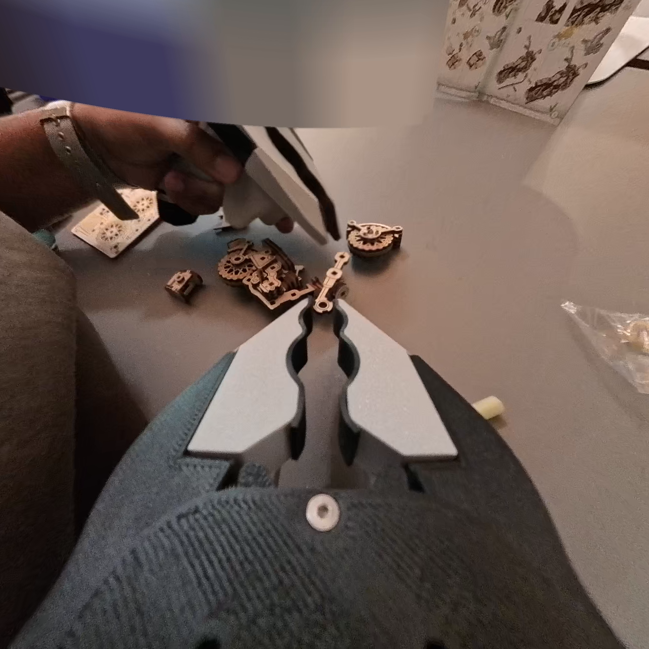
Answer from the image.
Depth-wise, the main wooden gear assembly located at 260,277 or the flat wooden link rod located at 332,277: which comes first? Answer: the flat wooden link rod
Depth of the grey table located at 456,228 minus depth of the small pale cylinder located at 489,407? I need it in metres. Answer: 0.074m
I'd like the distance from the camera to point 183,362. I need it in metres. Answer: 0.201m
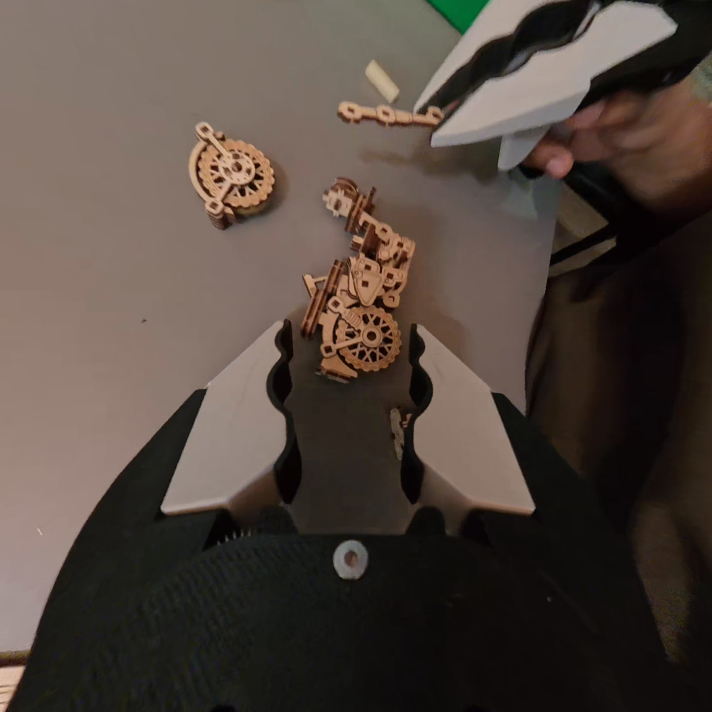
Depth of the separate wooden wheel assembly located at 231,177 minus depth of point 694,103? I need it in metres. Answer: -0.048m
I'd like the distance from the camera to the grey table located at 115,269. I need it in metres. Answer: 0.130m
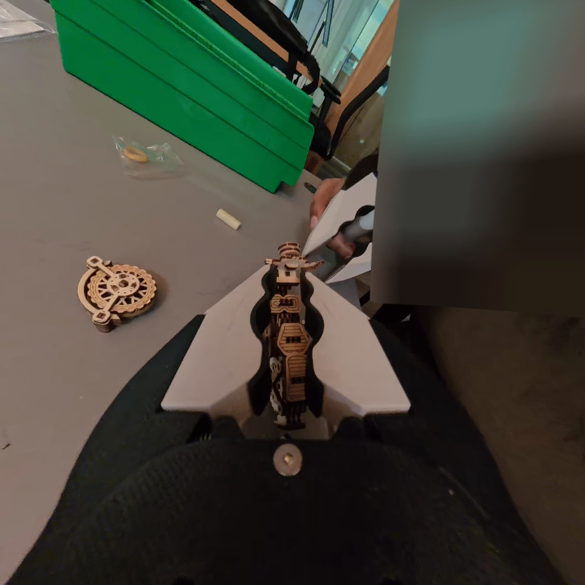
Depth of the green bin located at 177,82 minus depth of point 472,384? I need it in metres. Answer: 0.077m
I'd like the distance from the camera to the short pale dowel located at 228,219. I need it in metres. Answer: 0.254m
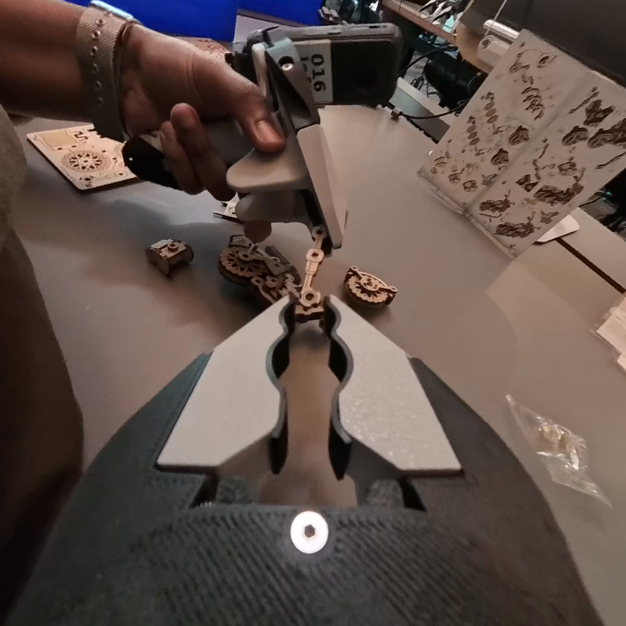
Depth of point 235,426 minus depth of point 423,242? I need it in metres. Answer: -0.269m
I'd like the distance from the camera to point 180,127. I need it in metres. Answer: 0.187m
